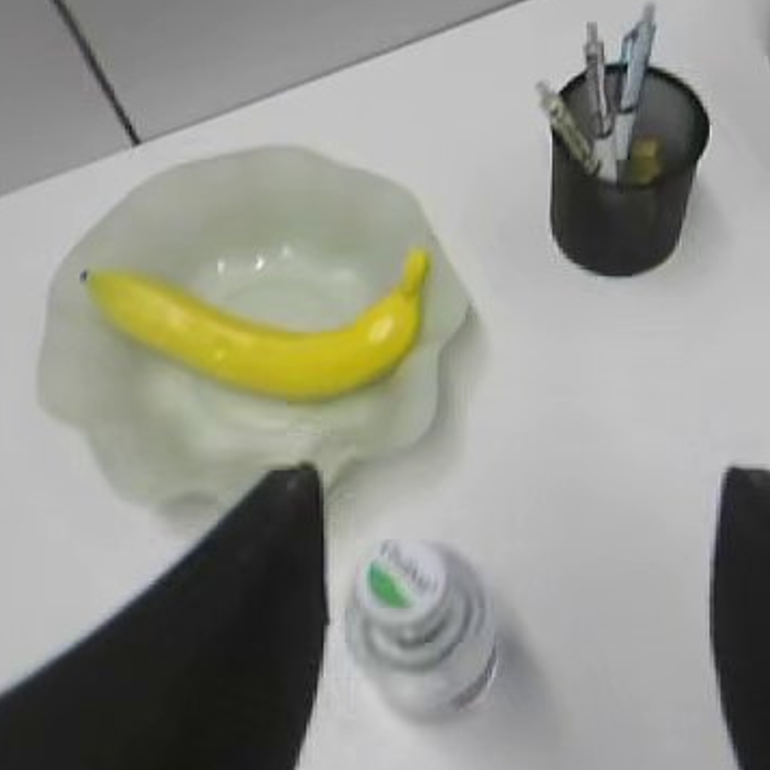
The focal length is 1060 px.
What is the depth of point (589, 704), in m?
0.502
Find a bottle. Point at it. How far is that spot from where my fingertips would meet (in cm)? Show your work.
Where the fingertips would meet: at (518, 569), depth ≈ 12.0 cm
Bottle: at (419, 628), depth ≈ 36.9 cm
Forward = object depth − fingertip depth = 36.9 − 12.0 = 24.9 cm
Right of the fingertips ≈ -2.9 cm
Down from the fingertips ≈ 9.4 cm
Distance = √(forward² + right² + down²) = √(24.9² + (-2.9)² + 9.4²) = 26.8 cm
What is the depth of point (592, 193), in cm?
55.2
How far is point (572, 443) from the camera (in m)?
0.567
